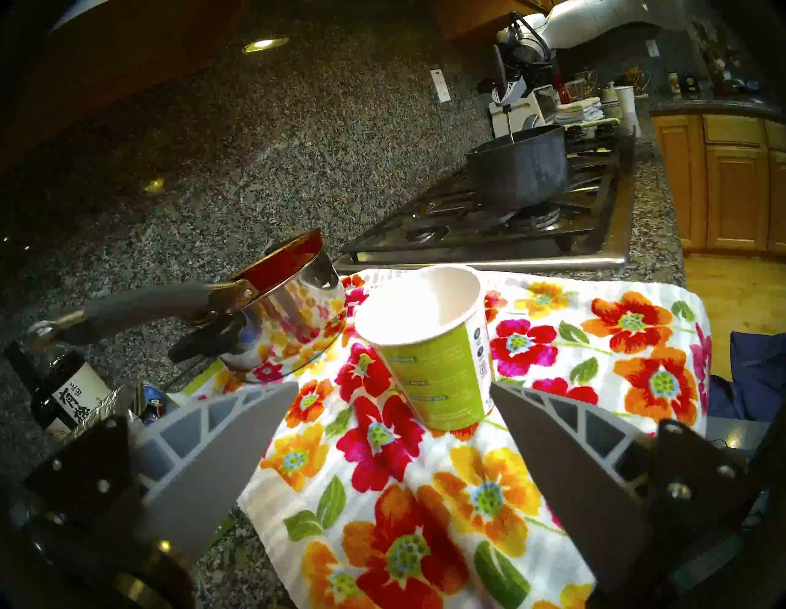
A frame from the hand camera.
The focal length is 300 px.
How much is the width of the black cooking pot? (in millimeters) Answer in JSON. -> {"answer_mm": 133}
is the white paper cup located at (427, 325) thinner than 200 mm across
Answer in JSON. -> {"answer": true}
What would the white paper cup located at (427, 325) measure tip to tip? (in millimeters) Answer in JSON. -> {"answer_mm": 113}
